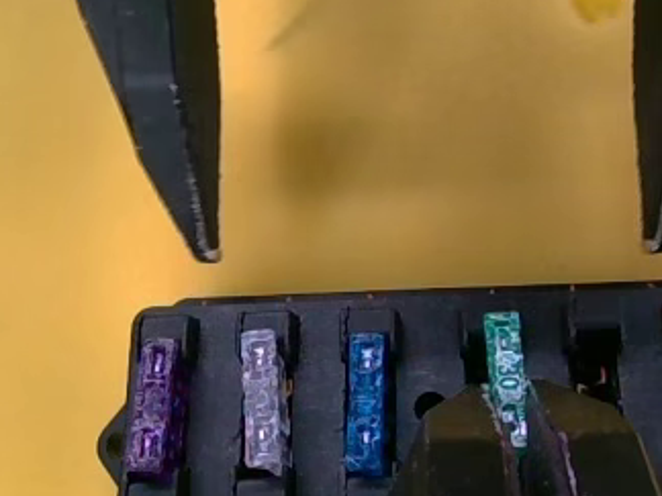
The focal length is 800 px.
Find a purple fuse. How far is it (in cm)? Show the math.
Position in the image: (158, 417)
Opposite edges: (151, 480), (162, 340)
Size in the image = sqrt((162 - 151)^2 + (480 - 340)^2) = 140 px
Actual size: about 2.0 cm
Distance = focal length * actual size / size in the image = 800 * 2.0 / 140 = 11.4 cm
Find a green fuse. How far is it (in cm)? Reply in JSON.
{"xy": [507, 380], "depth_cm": 10.9}
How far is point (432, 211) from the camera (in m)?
0.150
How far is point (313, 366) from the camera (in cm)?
11.8
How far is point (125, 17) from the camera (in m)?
0.112
